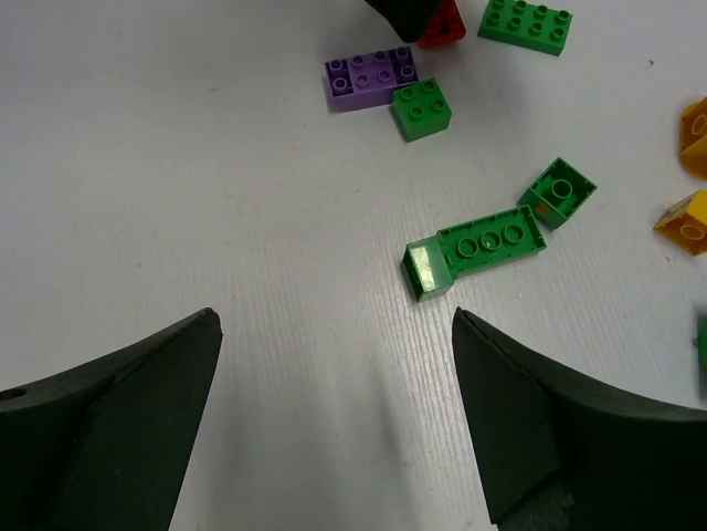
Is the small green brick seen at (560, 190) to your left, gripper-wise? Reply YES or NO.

NO

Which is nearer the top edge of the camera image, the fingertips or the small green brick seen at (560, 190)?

the small green brick seen at (560, 190)

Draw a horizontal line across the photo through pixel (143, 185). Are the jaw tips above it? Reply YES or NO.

NO

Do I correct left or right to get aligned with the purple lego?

right

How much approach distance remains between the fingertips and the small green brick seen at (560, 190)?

approximately 140 mm

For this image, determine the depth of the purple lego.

approximately 300 mm

